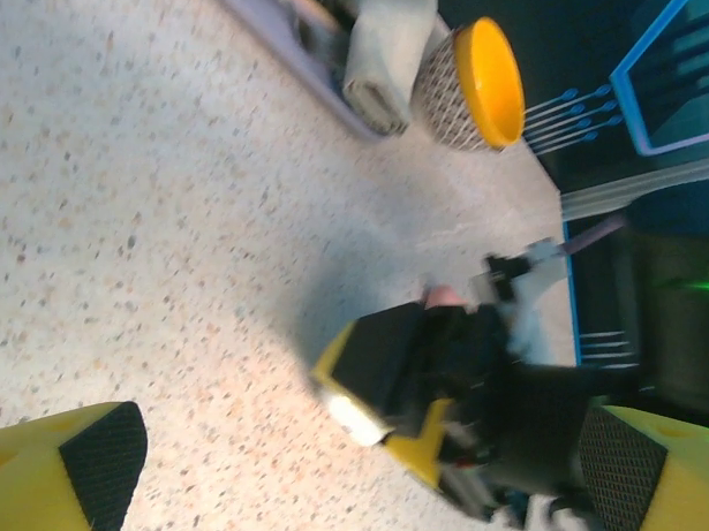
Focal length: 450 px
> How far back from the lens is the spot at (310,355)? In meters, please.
0.266
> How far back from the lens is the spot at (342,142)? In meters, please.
0.329
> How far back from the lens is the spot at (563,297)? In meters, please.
0.728
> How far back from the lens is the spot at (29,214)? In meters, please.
0.166
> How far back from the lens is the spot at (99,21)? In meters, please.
0.200
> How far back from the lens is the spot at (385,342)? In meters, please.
0.217
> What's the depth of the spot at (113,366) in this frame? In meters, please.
0.180
